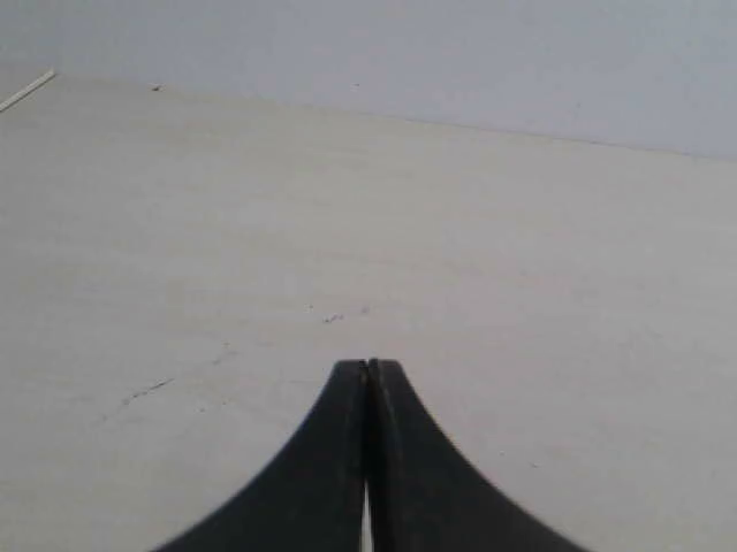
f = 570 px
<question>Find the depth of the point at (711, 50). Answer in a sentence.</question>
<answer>It's 602 mm away.</answer>
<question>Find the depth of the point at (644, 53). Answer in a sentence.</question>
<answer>It's 611 mm away.</answer>
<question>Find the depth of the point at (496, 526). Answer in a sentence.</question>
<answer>It's 63 mm away.</answer>
